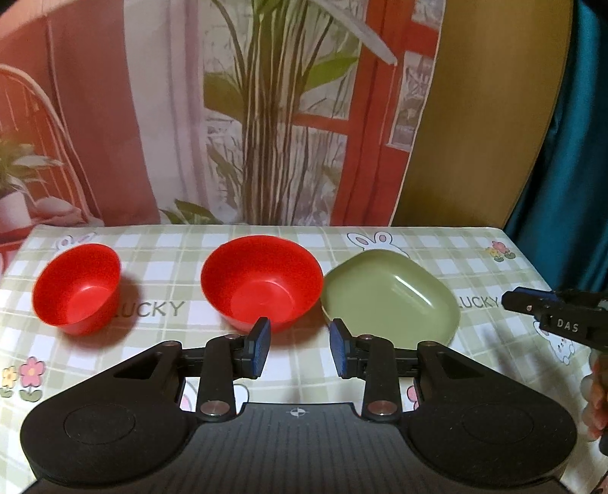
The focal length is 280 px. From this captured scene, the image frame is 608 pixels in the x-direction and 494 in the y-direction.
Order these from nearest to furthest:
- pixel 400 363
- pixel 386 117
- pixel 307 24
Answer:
pixel 400 363 < pixel 307 24 < pixel 386 117

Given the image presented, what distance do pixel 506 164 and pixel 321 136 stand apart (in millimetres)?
382

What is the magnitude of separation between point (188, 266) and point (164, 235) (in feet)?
0.27

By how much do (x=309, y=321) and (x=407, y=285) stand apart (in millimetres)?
136

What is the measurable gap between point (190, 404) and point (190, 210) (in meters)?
0.32

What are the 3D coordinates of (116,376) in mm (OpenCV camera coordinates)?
(-53, 35, 64)

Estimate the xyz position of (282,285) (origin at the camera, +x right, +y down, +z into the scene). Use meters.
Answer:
(-0.020, 0.035, 0.322)

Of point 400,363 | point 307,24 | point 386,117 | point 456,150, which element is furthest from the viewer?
point 456,150

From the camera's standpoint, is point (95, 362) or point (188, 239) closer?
point (95, 362)

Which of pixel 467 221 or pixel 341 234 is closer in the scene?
pixel 341 234

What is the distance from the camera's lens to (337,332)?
0.12 metres

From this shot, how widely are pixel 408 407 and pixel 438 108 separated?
0.41 metres

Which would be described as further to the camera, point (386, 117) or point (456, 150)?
point (456, 150)

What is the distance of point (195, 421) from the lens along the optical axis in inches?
2.14

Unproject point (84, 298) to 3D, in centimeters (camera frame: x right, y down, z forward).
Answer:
(-25.6, 5.2, 26.4)

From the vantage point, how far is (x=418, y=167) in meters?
0.43

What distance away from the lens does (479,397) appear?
0.06 meters

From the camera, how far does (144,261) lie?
0.33 m

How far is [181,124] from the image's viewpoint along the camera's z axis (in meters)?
0.33

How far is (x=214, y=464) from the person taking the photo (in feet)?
0.13

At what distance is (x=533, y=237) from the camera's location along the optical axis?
18.47 inches

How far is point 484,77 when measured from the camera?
1.057ft

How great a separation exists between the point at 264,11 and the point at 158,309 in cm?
35.9
